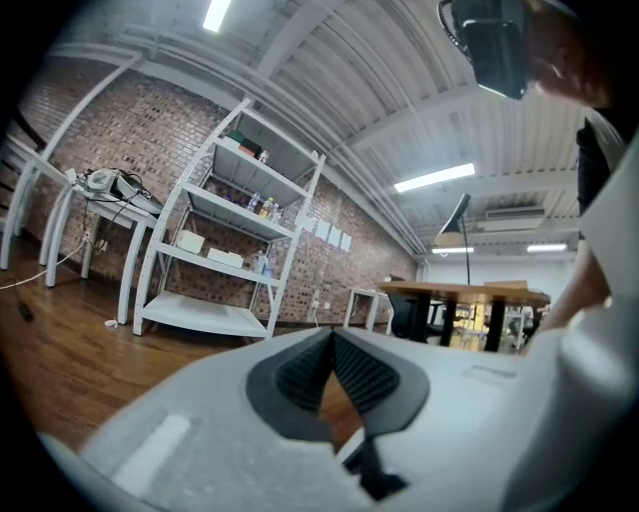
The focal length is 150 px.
Camera-to-spot at (273, 214) range?
[A] 0.8m
[B] 1.2m
[C] 1.8m
=> [B] 1.2m
camera-to-spot at (322, 270) minus camera-to-spot at (223, 277)?
[A] 0.4m
[B] 1.5m
[C] 2.6m
[D] 0.8m
=> [D] 0.8m
The spot at (382, 271) — depth?
[A] 3.2m
[B] 2.2m
=> [A] 3.2m
Give the 3D distance separating the spot at (273, 214) and the brick wall located at (337, 268).
[A] 0.7m
[B] 2.9m
[C] 1.4m
[D] 0.3m
=> [C] 1.4m
